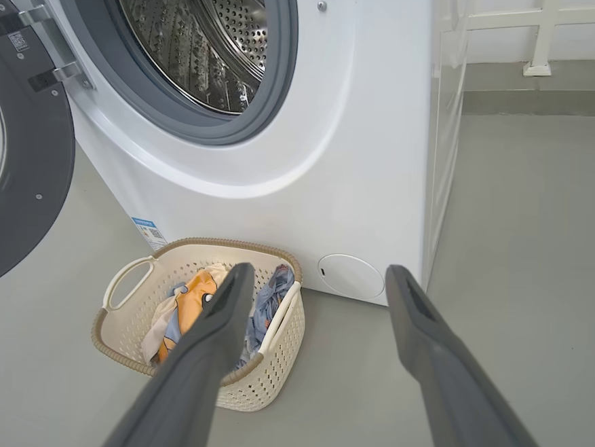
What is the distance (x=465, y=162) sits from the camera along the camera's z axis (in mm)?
826

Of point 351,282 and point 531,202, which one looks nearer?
point 351,282

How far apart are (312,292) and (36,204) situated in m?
0.441

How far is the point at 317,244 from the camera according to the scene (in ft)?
1.638

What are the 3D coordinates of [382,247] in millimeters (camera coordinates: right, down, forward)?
(113, 32, 448)

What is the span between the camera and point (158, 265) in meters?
0.583

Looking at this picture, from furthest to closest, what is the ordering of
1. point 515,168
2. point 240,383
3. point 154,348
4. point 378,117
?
point 515,168, point 154,348, point 240,383, point 378,117

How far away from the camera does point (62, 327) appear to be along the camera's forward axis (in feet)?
2.249

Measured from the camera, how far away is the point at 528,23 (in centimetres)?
87.0

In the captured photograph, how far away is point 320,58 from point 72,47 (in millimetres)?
359

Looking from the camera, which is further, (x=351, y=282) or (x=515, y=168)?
(x=515, y=168)

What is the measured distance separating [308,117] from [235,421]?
0.415m

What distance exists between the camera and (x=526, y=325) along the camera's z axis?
48.3 centimetres

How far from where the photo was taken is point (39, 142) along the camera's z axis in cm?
45.4

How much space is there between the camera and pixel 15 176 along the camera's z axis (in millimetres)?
445

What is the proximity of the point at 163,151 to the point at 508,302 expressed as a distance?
23.18 inches

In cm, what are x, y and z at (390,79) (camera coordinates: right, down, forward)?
(8.3, -12.9, 29.6)
